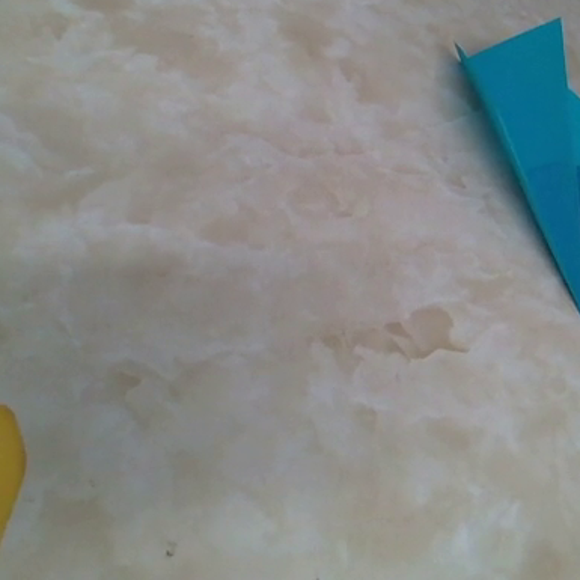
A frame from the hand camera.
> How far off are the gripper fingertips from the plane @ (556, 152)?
I'd put it at 316 millimetres.
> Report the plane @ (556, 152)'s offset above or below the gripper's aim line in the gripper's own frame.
You'd move 48 millimetres down.
